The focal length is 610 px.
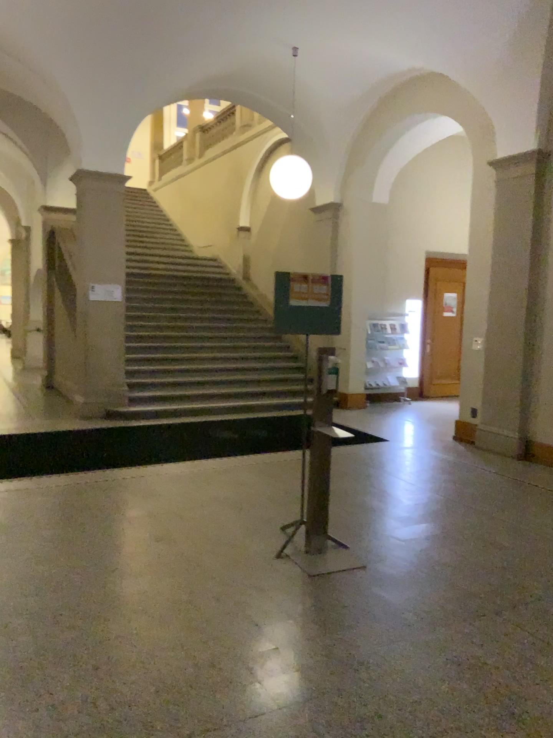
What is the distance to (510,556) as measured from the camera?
398 centimetres

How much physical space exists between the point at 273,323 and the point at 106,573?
1.84 m

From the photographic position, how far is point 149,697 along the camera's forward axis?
97.1 inches

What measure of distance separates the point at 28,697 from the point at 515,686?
2012 mm

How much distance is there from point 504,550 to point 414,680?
1709 millimetres

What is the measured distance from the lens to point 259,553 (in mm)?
3926

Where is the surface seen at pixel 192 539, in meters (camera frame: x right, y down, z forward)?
(-0.56, 1.20, 4.14)

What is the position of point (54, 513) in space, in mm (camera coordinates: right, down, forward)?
(-1633, 1126, 4551)

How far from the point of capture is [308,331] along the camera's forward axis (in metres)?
4.06

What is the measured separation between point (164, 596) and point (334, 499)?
78.2 inches

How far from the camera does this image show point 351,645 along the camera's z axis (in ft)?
9.49

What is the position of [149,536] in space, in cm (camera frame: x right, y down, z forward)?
(-85, 119, 416)

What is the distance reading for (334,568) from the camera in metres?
3.72

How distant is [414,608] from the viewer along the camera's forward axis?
3.26 m

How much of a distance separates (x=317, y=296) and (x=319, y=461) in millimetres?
1065

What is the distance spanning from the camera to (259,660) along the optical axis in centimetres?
276

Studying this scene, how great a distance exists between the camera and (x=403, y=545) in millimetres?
4113
